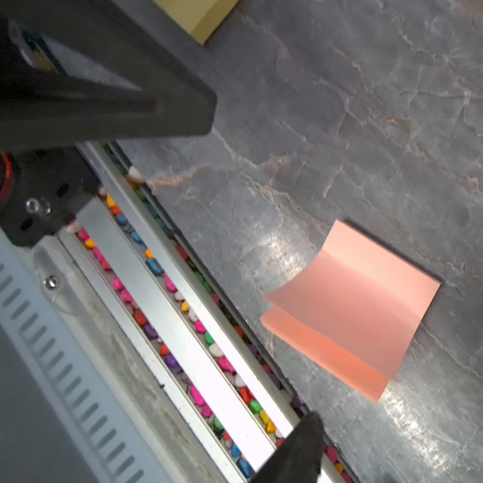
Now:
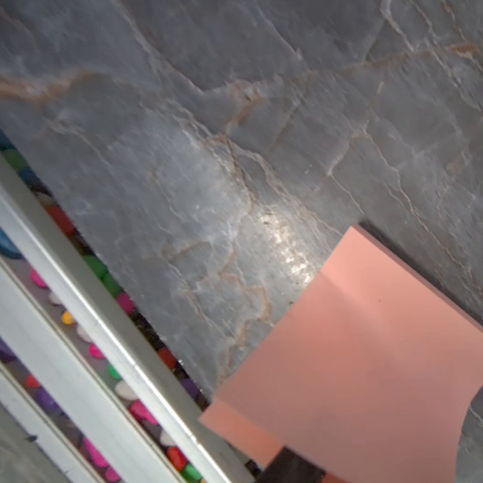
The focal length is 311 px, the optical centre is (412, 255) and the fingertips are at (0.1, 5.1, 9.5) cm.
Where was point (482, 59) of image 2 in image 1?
[400, 121]
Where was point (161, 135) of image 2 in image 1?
[236, 192]
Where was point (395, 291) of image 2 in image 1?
[365, 254]
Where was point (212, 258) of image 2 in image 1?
[263, 254]
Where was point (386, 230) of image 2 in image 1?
[360, 223]
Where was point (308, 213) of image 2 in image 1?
[315, 220]
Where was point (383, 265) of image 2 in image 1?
[357, 240]
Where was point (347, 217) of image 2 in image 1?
[336, 219]
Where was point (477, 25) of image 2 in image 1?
[394, 105]
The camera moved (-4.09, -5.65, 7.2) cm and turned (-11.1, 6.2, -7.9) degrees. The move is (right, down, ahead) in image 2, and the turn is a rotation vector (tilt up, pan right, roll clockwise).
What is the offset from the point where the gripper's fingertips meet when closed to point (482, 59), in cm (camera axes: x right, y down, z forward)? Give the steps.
Same point in image 1: (400, 121)
Lens distortion: small
Corrected for the turn = (400, 121) rotated by (11.1, -6.2, 7.9) degrees = (388, 38)
Shift in x = 388 - 482 = -94 px
Pixels from centre = 388 - 412 = -24 px
Depth = (focal length × move right - pixels from centre × move ahead) / shift = (311 × (-4.09) - (-24) × 7.2) / (-94) = (-1271.99 - (-172.8)) / (-94) = -1099.19 / (-94) = 11.7 cm
Right of the camera ≈ 2.6 cm
Down from the camera ≈ -6.9 cm
Offset = (right, down, depth) - fingertips = (2.6, -6.9, 11.7) - (0.1, 5.1, 9.5) = (2.5, -12.0, 2.2) cm
Would the fingertips close on that exact spot? no
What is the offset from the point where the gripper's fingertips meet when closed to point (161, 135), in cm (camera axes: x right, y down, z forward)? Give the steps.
Same point in image 1: (236, 192)
Lens distortion: small
Corrected for the turn = (236, 192) rotated by (11.1, -6.2, 7.9) degrees = (190, 88)
Shift in y = 88 - 135 = -47 px
Pixels from centre = 88 - 255 = -167 px
Depth = (focal length × move down - pixels from centre × move ahead) / shift = (311 × (-5.65) - (-167) × 7.2) / (-47) = (-1757.15 - (-1202.4)) / (-47) = -554.75 / (-47) = 11.8 cm
Right of the camera ≈ -9.6 cm
Down from the camera ≈ -4.3 cm
Offset = (right, down, depth) - fingertips = (-9.6, -4.3, 11.8) - (0.1, 5.1, 9.5) = (-9.7, -9.4, 2.3) cm
Would the fingertips close on that exact spot? no
